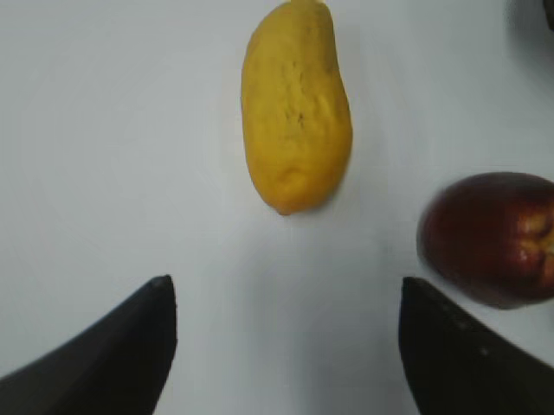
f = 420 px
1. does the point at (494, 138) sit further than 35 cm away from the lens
Nope
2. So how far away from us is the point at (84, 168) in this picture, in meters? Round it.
0.28 m
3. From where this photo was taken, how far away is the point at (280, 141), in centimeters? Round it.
22 cm
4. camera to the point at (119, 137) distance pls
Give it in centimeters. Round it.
28 cm
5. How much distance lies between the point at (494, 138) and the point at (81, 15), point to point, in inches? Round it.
11 in
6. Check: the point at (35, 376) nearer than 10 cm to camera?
Yep
